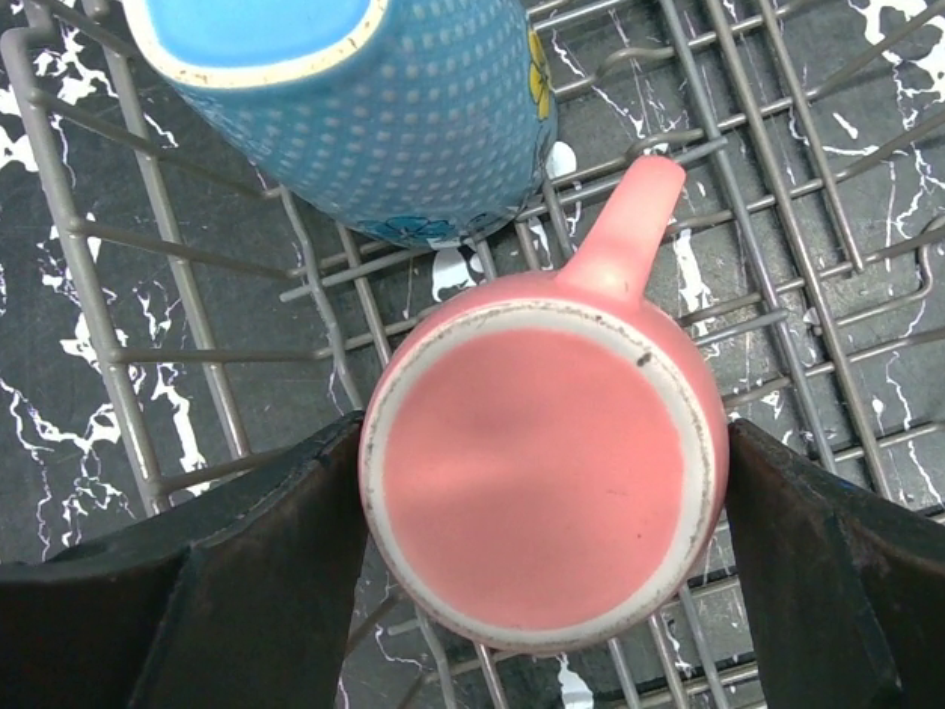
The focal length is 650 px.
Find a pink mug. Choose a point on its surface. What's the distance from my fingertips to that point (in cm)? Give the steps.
Where the fingertips would meet: at (550, 431), depth ≈ 14.9 cm
Pink mug: at (543, 441), depth ≈ 10.8 cm
Forward = object depth - fingertip depth = 10.8 - 14.9 = -4.1 cm
Right of the fingertips ≈ -0.1 cm
Down from the fingertips ≈ -0.3 cm
Distance = √(forward² + right² + down²) = √((-4.1)² + (-0.1)² + (-0.3)²) = 4.1 cm
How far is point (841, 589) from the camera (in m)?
0.086
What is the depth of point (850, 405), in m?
0.210
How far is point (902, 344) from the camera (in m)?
0.210
